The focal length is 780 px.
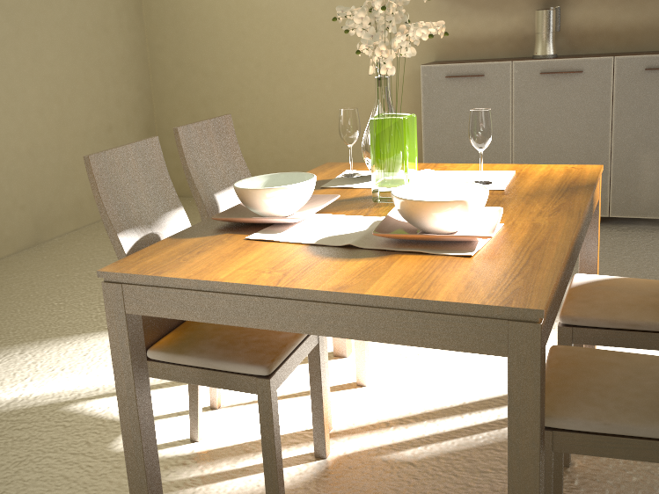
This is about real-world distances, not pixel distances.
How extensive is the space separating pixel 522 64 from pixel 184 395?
307 cm

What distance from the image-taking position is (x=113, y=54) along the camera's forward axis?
5.81 m

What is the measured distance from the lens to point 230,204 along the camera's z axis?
8.88ft

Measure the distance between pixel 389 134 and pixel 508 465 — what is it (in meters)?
1.03

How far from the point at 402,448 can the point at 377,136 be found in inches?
38.9

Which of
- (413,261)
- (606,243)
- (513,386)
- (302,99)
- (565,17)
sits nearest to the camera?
(513,386)

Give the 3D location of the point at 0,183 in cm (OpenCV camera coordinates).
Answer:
(-209, -41, 485)

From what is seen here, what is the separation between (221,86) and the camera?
603cm

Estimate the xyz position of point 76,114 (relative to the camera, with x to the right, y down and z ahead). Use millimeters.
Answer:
(-1811, -946, 5462)

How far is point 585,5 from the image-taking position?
4.91 meters

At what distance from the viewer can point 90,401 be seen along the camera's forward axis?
291cm

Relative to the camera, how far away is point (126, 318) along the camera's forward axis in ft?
5.93

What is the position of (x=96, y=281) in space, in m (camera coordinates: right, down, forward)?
(-1.31, 0.20, 4.33)

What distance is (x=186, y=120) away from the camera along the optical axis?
624 cm

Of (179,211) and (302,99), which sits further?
(302,99)

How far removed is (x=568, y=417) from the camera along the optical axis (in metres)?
1.69

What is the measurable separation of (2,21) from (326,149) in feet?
7.89

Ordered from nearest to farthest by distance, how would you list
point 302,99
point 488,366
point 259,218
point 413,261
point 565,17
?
point 413,261 < point 259,218 < point 488,366 < point 565,17 < point 302,99

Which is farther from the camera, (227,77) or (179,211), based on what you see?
(227,77)

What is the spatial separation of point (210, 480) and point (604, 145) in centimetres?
341

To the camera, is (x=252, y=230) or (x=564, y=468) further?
(x=564, y=468)

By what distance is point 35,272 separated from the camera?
4.56 m

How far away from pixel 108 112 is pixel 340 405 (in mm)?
3798
